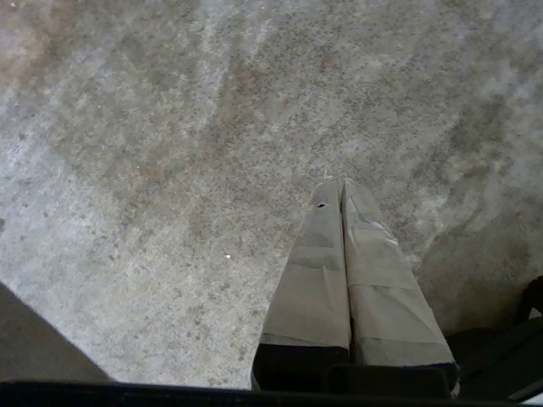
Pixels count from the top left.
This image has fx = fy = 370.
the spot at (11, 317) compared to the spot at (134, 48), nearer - the spot at (134, 48)
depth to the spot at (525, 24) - 0.439 m
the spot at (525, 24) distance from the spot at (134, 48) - 0.506 m
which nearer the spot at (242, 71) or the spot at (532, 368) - the spot at (532, 368)
